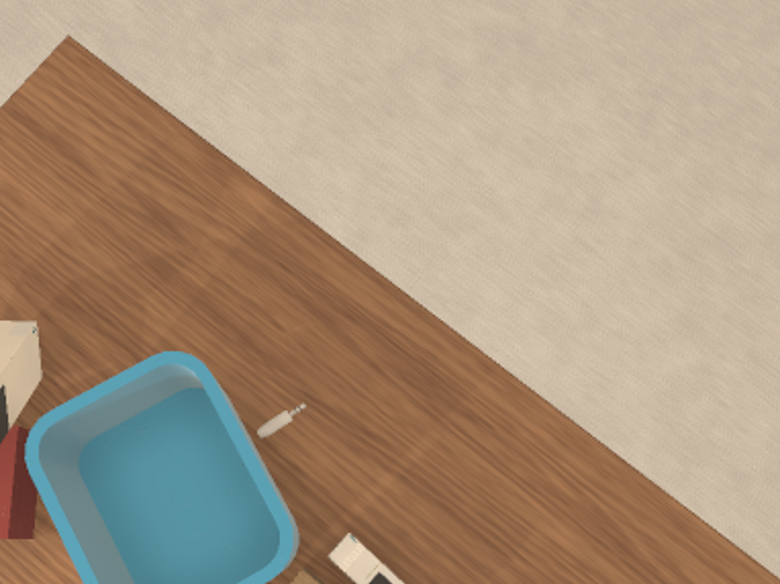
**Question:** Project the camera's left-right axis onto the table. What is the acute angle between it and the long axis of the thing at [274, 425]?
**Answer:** About 34°.

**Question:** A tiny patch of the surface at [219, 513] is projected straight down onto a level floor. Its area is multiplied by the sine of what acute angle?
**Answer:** About 90°.

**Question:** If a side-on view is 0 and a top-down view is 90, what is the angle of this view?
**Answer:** About 76°.

